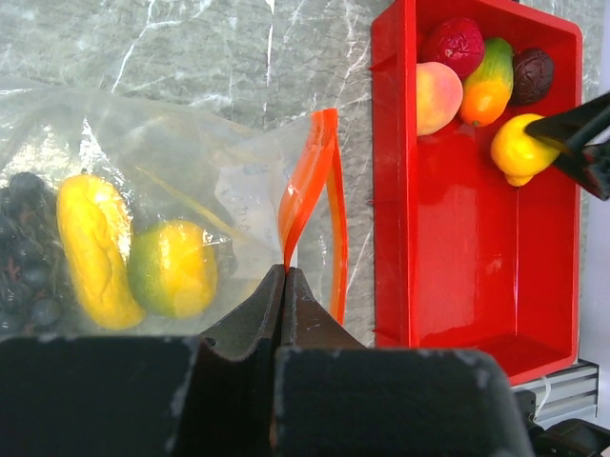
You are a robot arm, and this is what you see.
Operator: Depth estimate for the peach, please. Roughly is fine. Write numbers in words.
Robot: Thirty-seven centimetres
Operator: Depth estimate for the yellow-green round fruit, please. Roughly is fine. Write numbers in words.
Robot: Twenty-six centimetres
Operator: Let's figure out how wide the yellow-green round fruit is. Roughly is fine. Write numbers in words.
Robot: Six centimetres
